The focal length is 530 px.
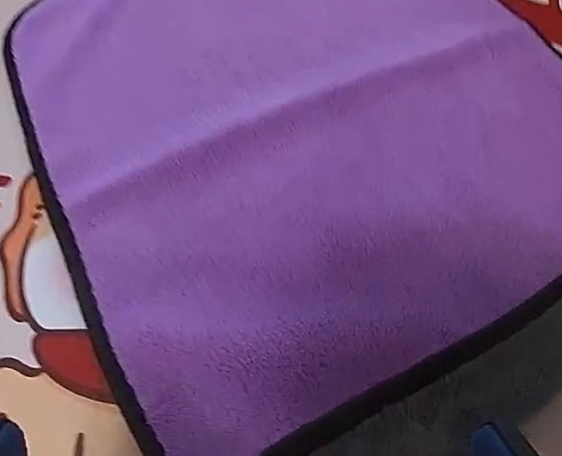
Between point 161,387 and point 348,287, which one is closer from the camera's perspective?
point 161,387

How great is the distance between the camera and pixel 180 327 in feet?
0.619

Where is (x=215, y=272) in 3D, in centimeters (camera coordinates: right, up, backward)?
(-2.5, -1.7, -20.1)

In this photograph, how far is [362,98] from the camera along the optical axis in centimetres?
24.9

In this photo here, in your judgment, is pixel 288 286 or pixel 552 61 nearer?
pixel 288 286

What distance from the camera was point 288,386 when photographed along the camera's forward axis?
17.9cm

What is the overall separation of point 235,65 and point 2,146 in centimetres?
12.5

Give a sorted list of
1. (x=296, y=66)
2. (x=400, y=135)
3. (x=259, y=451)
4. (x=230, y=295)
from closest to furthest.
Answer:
1. (x=259, y=451)
2. (x=230, y=295)
3. (x=400, y=135)
4. (x=296, y=66)

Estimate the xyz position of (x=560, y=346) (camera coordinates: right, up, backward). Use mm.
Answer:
(106, -42, -176)

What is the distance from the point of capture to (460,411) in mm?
161

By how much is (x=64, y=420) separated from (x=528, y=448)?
0.156m

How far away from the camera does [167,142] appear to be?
9.14 inches

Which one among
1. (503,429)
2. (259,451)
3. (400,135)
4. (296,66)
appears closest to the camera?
(503,429)

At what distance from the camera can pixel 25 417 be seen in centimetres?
17.3

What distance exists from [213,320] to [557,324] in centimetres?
12.8

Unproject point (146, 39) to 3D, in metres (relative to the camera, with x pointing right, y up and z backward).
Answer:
(-0.071, 0.104, -0.270)

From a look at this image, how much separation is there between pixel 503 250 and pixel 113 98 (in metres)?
0.194

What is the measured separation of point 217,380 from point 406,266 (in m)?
0.085

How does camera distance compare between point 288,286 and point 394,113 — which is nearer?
point 288,286

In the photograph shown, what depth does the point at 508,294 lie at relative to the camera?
0.199m

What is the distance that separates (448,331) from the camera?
19.1 centimetres

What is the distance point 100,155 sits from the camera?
9.01 inches

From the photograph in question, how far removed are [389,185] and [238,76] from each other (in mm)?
93
